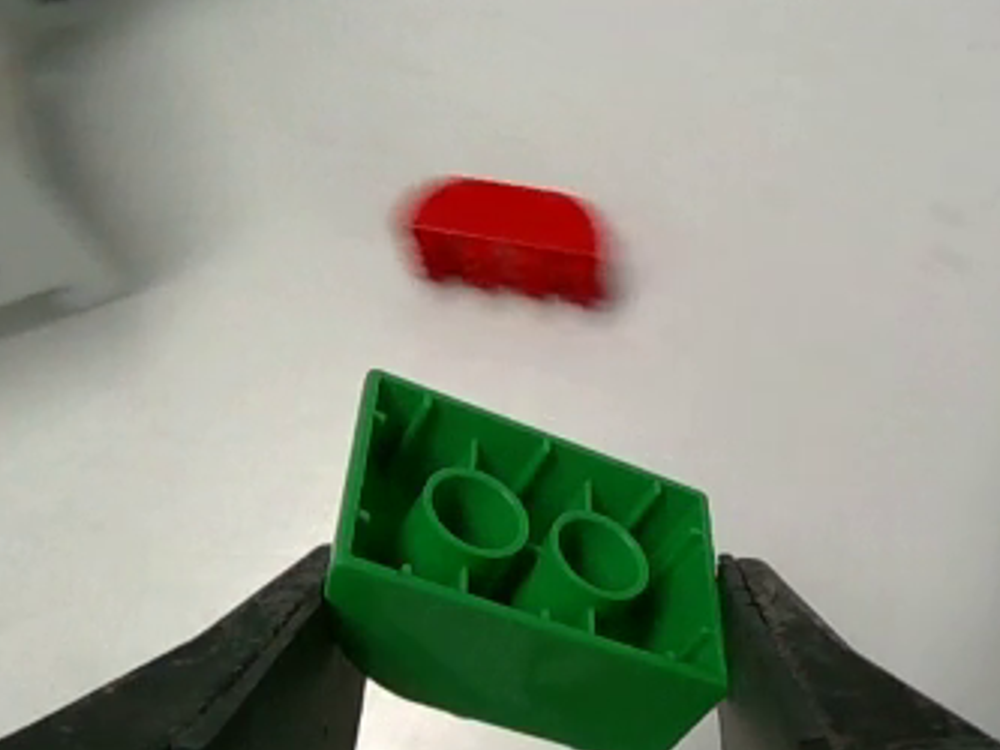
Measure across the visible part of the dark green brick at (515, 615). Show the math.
Real size ≈ 3.5 cm
Edge pixels: (477, 717), (580, 448)
Size in pixels = √((580 − 477)² + (717 − 448)²) = 288 px
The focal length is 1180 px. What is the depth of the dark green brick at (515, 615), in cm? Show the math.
Distance = focal length × real size ÷ size in pixels = 1180 × 3.5 ÷ 288 = 14.3 cm
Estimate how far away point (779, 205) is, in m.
0.382
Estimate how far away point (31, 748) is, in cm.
8.5
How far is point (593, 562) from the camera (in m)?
0.143
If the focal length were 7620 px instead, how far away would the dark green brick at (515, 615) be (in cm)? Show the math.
Distance = focal length × real size ÷ size in pixels = 7620 × 3.5 ÷ 288 = 92.6 cm
